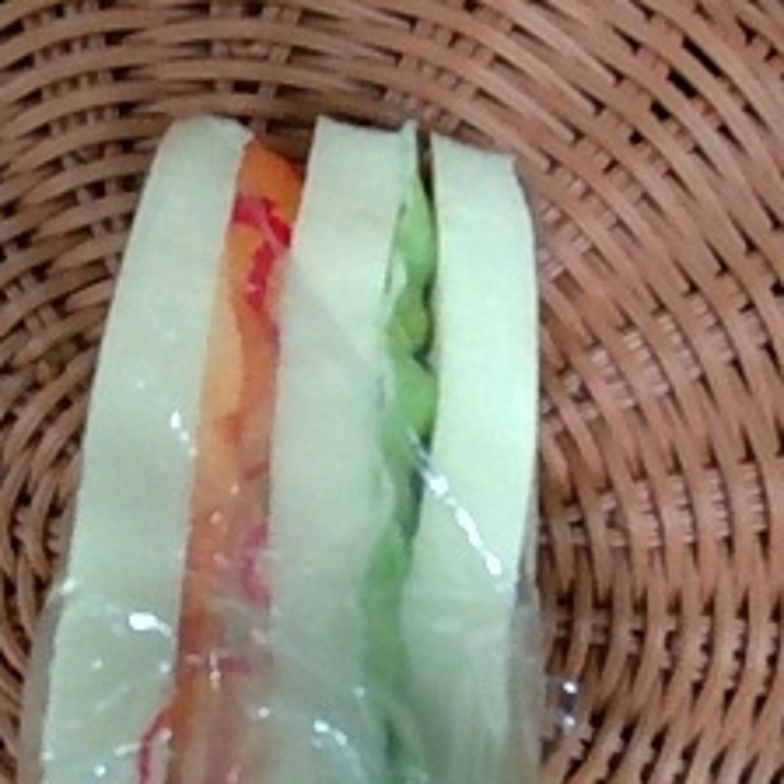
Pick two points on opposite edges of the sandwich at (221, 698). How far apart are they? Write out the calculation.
Actual span: about 5.1 cm
Opposite edges: (37, 675), (537, 738)
Span in the image = sqrt((537 - 37)^2 + (738 - 675)^2) = 504 px
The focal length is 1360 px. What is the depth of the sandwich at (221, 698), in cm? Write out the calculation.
Distance = focal length * actual span / span in the image = 1360 * 5.1 / 504 = 13.8 cm
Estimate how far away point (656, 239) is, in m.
0.190
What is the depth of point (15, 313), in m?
0.203
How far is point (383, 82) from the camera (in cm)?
19.1
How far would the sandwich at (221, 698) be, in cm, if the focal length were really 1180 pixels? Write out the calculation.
Distance = focal length * actual span / span in the image = 1180 * 5.1 / 504 = 11.9 cm
